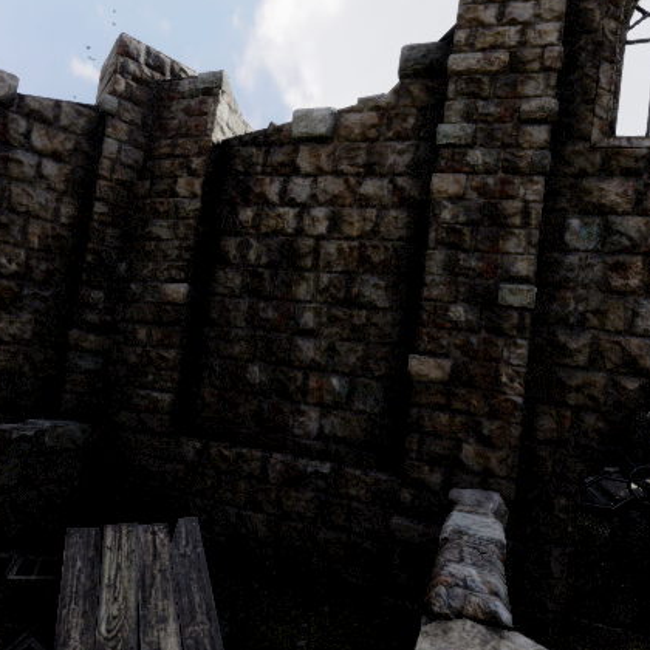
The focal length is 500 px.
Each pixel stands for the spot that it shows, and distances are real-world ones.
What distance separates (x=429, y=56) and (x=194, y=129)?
362 centimetres

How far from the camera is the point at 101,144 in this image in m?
7.71

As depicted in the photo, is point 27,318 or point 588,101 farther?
point 27,318

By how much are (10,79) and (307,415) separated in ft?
21.0

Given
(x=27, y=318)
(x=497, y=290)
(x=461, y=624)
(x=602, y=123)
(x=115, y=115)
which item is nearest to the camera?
(x=461, y=624)

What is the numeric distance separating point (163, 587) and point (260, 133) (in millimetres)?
6392

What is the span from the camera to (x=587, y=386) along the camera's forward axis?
5.96m

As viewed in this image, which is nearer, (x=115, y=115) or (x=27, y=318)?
(x=27, y=318)

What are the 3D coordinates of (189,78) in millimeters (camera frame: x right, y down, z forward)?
(-2181, -3931, 8048)

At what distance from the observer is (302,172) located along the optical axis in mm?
7477

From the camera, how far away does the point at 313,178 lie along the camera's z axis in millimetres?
7409

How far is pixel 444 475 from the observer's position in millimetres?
5943

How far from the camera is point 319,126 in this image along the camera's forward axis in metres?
7.45

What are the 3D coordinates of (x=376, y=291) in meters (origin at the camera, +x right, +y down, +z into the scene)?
(0.70, -0.44, 6.87)

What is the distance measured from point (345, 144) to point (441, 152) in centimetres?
149

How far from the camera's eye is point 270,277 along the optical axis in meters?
7.36

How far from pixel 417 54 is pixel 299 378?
4.82m

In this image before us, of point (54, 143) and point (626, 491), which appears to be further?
point (626, 491)

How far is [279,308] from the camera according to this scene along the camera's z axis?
7.24 m

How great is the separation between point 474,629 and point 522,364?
3.99 m

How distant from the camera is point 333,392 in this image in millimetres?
6835

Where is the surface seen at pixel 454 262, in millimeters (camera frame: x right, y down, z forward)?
(1595, -767, 6300)

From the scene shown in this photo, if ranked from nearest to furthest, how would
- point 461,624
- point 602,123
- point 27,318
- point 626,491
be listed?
point 461,624, point 602,123, point 27,318, point 626,491
